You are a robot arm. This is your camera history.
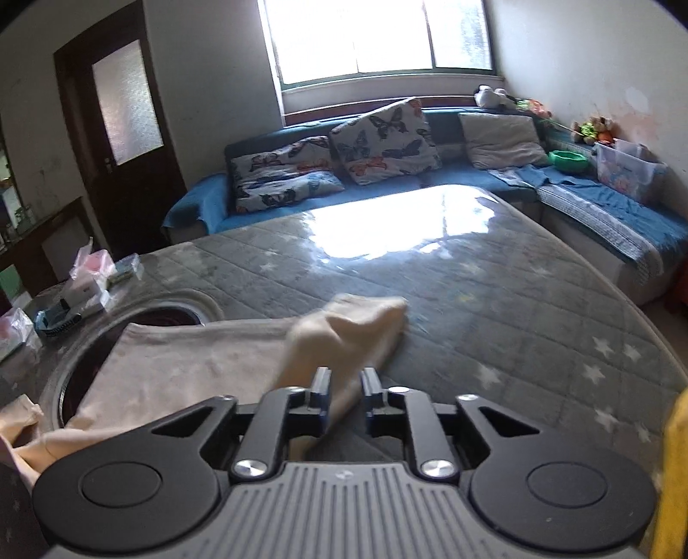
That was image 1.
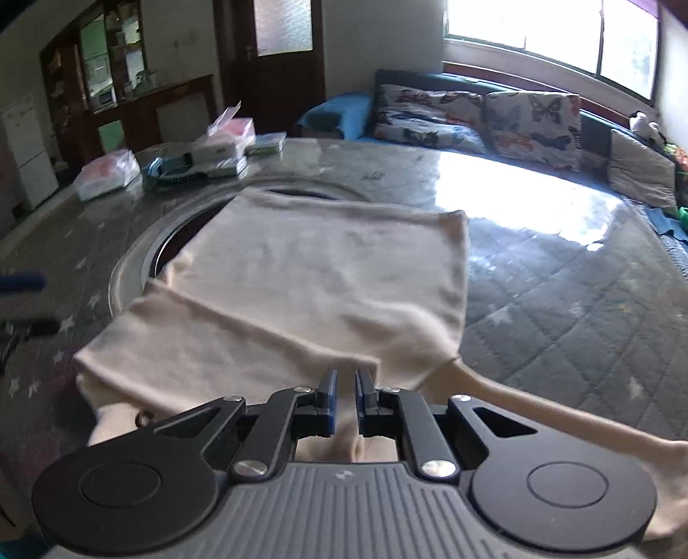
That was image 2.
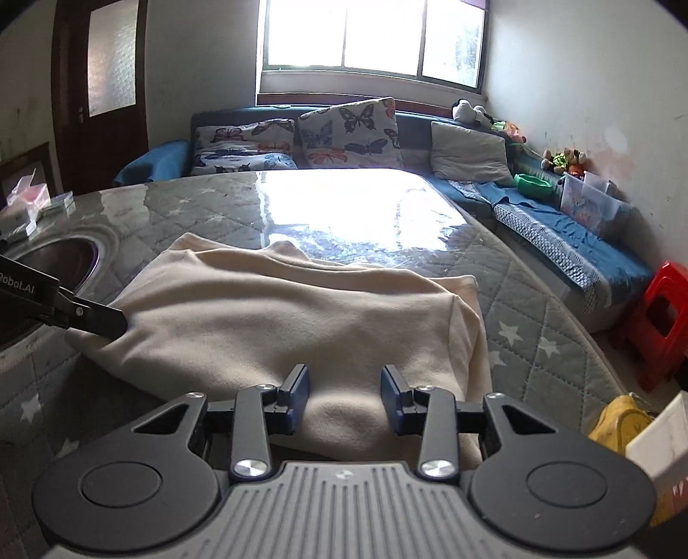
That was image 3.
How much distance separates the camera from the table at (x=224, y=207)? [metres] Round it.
~0.4 m
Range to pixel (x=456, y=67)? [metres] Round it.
~2.3 m
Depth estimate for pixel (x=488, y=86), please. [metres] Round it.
~2.4 m
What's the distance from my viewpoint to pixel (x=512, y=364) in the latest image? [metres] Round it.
~0.2 m
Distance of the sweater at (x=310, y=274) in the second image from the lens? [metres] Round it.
~0.3 m
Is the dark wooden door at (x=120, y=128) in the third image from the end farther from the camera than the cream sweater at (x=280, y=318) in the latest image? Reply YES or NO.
YES
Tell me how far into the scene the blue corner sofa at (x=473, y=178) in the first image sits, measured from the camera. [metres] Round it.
~1.6 m
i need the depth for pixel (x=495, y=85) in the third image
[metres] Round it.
~2.3 m
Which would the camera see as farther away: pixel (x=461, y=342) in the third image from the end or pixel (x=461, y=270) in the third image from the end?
Pixel (x=461, y=270) in the third image from the end
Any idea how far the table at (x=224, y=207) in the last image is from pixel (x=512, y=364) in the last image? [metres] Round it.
~0.4 m
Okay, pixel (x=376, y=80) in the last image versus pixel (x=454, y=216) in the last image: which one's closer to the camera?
Pixel (x=454, y=216) in the last image
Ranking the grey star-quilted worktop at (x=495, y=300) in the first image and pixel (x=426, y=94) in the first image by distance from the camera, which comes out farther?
Pixel (x=426, y=94) in the first image
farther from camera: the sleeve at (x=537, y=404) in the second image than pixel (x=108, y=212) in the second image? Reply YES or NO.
NO
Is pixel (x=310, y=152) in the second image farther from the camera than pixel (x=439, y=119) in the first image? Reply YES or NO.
NO
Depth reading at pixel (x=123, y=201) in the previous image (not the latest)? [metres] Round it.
~0.4 m
